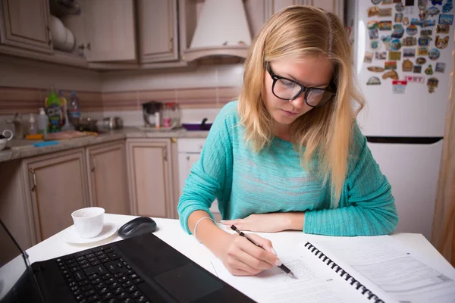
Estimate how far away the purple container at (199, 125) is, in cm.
259.0
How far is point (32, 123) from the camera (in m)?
2.154
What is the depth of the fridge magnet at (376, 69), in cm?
197.6
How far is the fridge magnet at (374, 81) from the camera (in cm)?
198.1
